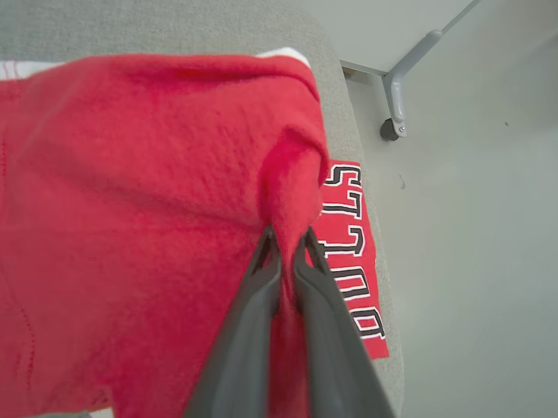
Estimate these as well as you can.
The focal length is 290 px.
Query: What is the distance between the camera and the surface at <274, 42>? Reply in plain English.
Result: From where the picture was taken, the surface at <274, 42> is about 11.1 inches away.
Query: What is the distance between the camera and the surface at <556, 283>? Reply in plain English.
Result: From where the picture was taken, the surface at <556, 283> is about 38.8 inches away.
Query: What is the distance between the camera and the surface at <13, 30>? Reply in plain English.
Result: From where the picture was taken, the surface at <13, 30> is about 6.9 inches away.
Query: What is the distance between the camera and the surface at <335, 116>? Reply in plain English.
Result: From where the picture was taken, the surface at <335, 116> is about 11.6 inches away.
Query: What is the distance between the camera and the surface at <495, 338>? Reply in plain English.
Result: From where the picture was taken, the surface at <495, 338> is about 31.2 inches away.
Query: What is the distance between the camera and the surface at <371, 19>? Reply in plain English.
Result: From where the picture was taken, the surface at <371, 19> is about 23.5 inches away.
